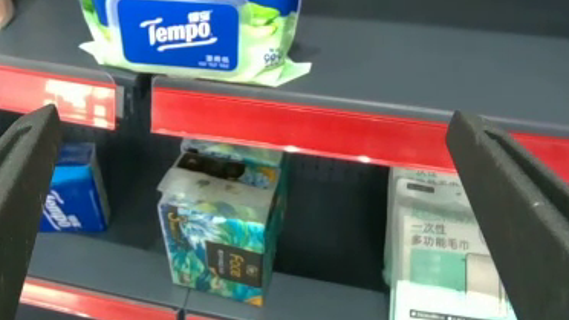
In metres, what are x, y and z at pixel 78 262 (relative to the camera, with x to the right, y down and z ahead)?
(-0.316, 0.157, 0.742)

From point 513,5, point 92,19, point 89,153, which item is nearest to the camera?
point 92,19

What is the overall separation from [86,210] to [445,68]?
1.787 feet

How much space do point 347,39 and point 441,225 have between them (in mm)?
344

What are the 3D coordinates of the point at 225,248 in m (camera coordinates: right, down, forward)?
(-0.076, 0.109, 0.623)

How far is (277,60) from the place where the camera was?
1.323 feet

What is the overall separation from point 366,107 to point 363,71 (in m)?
0.051

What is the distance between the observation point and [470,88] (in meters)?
0.431

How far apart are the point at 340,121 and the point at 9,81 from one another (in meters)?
0.288

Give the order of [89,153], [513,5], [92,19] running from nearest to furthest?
[92,19], [513,5], [89,153]

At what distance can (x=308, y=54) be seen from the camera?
45.8cm

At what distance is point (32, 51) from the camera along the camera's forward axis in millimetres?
422

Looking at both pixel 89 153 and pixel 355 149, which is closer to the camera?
pixel 355 149

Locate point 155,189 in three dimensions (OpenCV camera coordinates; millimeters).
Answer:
(-226, 51, 855)

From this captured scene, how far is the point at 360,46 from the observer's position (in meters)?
0.471

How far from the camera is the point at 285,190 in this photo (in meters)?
0.714

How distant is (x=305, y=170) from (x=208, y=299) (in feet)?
0.960

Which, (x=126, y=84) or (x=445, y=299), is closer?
(x=126, y=84)

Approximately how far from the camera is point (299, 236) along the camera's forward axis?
81.0 cm

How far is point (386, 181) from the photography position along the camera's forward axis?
898 millimetres

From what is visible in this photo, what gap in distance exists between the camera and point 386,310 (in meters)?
0.735

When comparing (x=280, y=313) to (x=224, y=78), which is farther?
(x=280, y=313)

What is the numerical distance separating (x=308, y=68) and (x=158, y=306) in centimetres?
43.4
